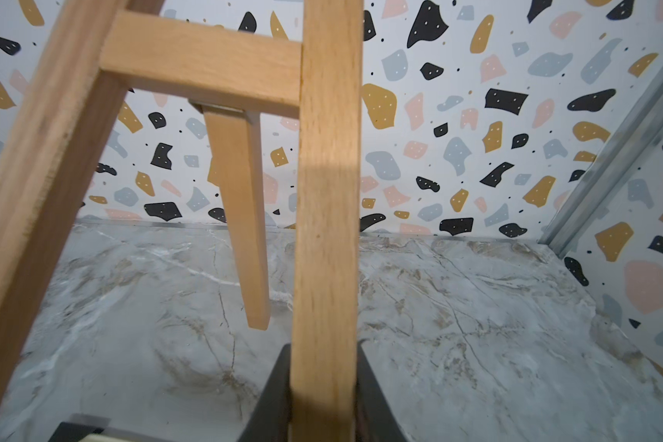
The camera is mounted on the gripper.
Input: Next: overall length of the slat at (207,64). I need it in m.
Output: 0.063m
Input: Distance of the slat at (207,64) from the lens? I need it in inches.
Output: 3.2in
